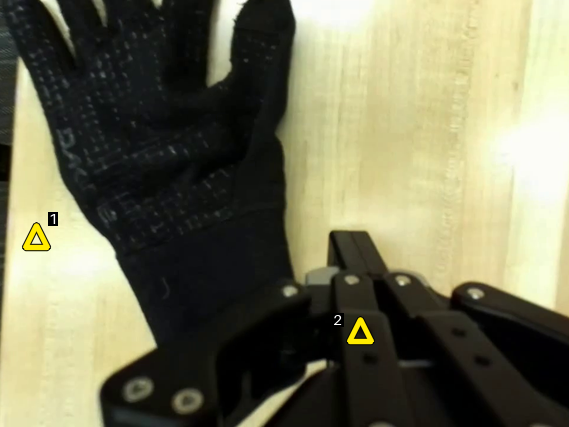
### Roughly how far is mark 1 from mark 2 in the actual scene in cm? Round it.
20

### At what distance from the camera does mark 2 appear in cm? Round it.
10

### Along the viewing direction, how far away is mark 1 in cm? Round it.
23

